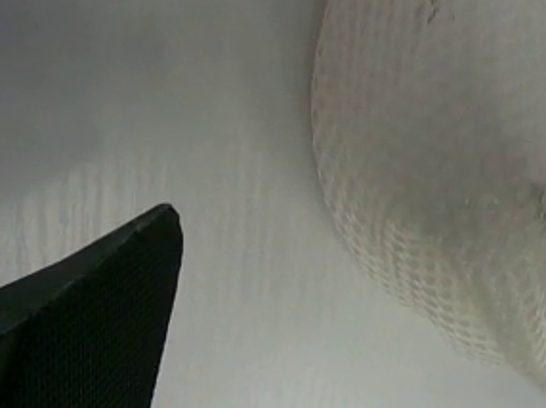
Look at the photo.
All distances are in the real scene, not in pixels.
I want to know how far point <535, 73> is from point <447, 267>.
1.8 in
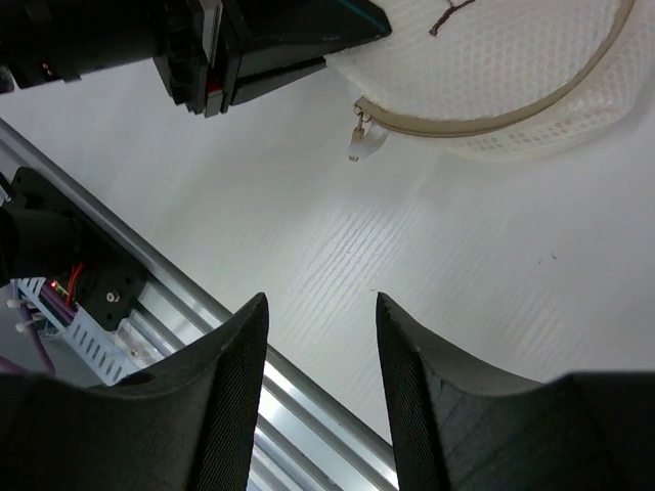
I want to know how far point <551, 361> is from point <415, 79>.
7.3 in
